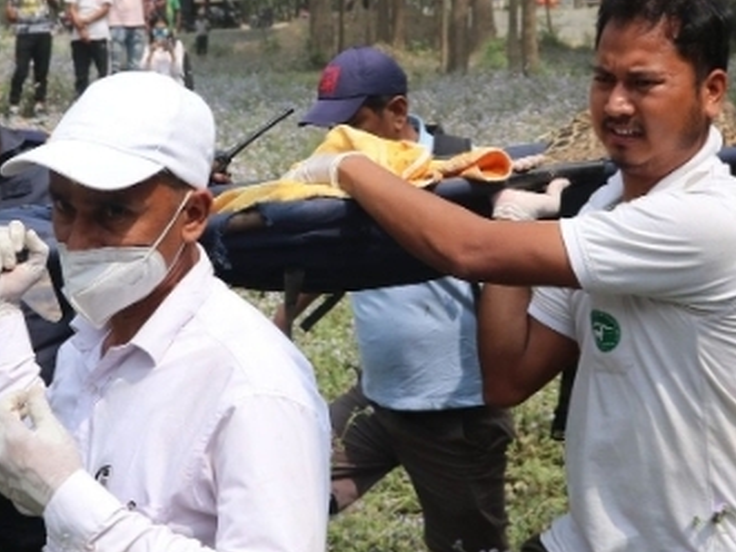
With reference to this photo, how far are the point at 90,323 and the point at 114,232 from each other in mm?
200

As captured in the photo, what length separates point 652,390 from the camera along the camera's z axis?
3269 mm

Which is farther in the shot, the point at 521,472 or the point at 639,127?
the point at 521,472

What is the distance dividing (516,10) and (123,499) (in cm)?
2652

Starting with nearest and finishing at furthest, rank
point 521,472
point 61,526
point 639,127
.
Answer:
point 61,526
point 639,127
point 521,472

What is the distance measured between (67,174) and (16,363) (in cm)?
34

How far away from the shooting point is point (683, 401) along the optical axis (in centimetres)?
326

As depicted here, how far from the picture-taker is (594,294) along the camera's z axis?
3322mm

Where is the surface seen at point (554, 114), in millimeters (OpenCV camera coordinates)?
(1990, -1732, 18822)

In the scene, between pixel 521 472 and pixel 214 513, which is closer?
pixel 214 513

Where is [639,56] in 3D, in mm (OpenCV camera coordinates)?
(496, -404, 3250)

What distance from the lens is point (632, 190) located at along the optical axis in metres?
3.38

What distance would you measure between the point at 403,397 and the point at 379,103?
0.89 meters

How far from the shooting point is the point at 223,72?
108ft

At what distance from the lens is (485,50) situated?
35.2 metres

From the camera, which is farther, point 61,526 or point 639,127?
point 639,127

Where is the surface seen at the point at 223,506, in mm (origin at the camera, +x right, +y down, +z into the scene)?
(-202, 323, 2376)

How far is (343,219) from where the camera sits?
11.1 ft

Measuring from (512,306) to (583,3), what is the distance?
79.2 m

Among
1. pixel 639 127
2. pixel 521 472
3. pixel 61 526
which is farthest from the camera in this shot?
pixel 521 472

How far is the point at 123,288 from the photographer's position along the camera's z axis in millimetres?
2562

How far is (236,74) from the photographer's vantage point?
31.6m

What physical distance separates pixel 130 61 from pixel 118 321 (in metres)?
16.9
